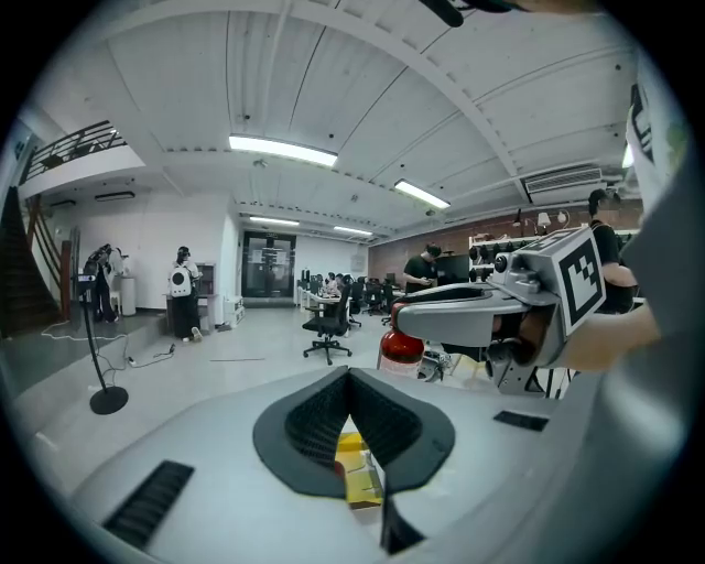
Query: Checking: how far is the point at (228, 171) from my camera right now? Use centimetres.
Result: About 218 centimeters from the camera.
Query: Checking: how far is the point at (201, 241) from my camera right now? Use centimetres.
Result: About 264 centimeters from the camera.
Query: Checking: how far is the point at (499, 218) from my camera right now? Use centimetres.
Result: About 296 centimeters from the camera.
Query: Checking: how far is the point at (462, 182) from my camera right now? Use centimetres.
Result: About 247 centimeters from the camera.
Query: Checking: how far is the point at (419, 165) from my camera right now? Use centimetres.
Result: About 224 centimeters from the camera.
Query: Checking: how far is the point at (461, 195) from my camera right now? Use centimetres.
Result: About 290 centimeters from the camera.
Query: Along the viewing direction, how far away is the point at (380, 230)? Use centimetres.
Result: About 529 centimeters.
